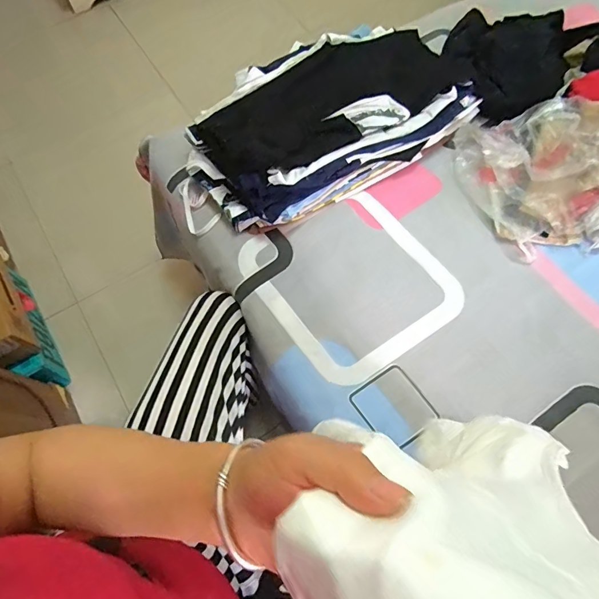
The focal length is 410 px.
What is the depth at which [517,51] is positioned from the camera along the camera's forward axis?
2.622 ft

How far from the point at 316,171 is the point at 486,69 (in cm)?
45.9

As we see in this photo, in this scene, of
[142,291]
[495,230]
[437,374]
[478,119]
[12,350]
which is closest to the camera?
[437,374]

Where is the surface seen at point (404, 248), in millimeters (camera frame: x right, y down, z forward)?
(173, -84, 681)

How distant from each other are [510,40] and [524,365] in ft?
2.066

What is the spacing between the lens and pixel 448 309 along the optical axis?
2.099 ft

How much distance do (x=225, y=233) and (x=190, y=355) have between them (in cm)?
22.5

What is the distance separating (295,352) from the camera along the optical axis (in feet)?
2.090

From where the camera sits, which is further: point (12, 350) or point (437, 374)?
point (12, 350)

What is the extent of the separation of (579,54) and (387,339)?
686 millimetres

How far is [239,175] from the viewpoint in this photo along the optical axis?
62.7 cm

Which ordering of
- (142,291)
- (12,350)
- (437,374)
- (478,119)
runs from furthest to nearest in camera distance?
(142,291)
(12,350)
(478,119)
(437,374)

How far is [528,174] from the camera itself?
27.31 inches

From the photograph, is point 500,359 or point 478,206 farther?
point 478,206

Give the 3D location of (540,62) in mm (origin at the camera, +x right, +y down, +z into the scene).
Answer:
(465, -457, 798)

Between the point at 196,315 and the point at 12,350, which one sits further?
the point at 12,350

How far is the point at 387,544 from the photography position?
0.151 metres

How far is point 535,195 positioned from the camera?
67.3cm

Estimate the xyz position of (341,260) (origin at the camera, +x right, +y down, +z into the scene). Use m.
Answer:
(0.068, -0.063, 0.668)

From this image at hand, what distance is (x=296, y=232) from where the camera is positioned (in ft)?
2.269

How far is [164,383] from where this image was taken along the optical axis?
1.905ft

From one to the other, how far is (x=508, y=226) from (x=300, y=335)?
15.16 inches

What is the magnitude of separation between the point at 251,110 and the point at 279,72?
4.51 inches
